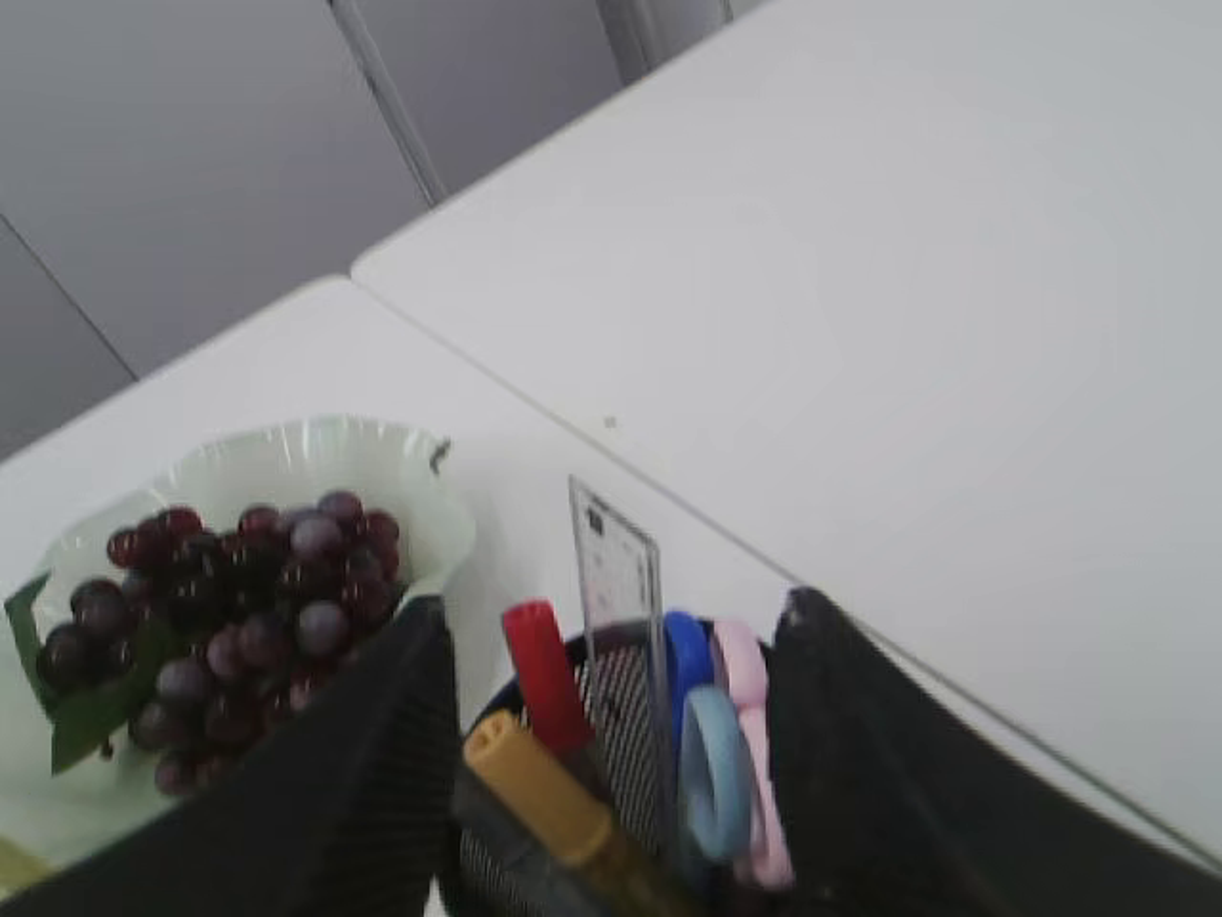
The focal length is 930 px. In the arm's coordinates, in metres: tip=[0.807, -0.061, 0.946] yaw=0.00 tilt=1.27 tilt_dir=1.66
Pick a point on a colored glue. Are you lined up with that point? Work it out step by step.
Colored glue: at (718, 774)
Going straight down, the gripper lands at: (707, 828)
Gap right in the image: about 0.004 m
Gap up in the image: about 0.006 m
Image right, in the arm's axes = (cos(yaw), sin(yaw)) = (cos(0.00), sin(0.00)) = (1.000, 0.000)
Image up, in the arm's axes = (-sin(yaw), cos(yaw)) = (0.000, 1.000)
Move = gap right * image right + gap up * image up = 0.004 * (1.000, 0.000) + 0.006 * (0.000, 1.000) = (0.004, 0.006) m
Goal = tip + move = (0.807, -0.061) + (0.004, 0.006) = (0.811, -0.055) m
Distance to move = sqrt(0.004^2 + 0.006^2) = 0.007 m
Lined up (within 0.02 m)? 0.007 < 0.02, so yes
